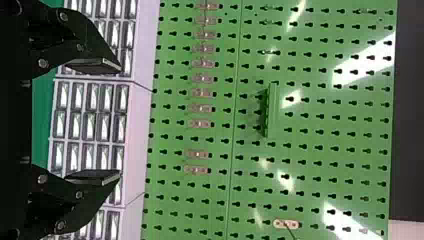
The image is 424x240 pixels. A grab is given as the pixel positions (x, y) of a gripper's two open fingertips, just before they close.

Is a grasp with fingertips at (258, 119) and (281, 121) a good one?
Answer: Yes

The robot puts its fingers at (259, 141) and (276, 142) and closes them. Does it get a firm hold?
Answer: No

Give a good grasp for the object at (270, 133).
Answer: [[262, 112], [278, 113]]

